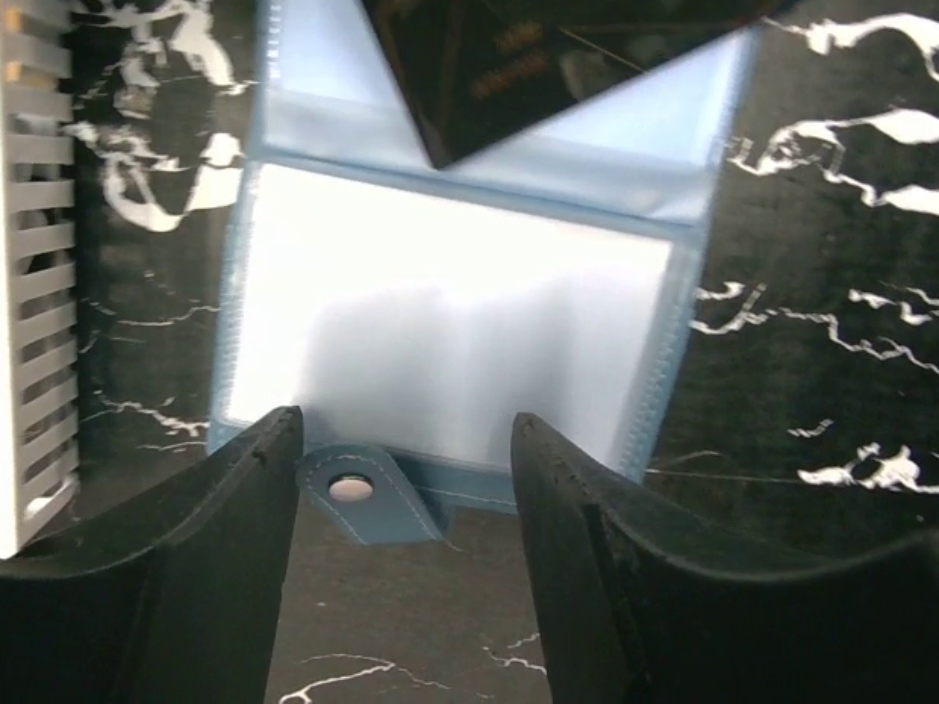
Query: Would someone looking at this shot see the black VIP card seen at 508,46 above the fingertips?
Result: Yes.
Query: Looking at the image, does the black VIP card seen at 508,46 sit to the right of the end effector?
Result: Yes.
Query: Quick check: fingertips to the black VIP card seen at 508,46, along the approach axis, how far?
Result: Something like 5.2 cm.
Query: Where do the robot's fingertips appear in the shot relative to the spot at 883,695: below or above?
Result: The robot's fingertips appear above the spot at 883,695 in the shot.
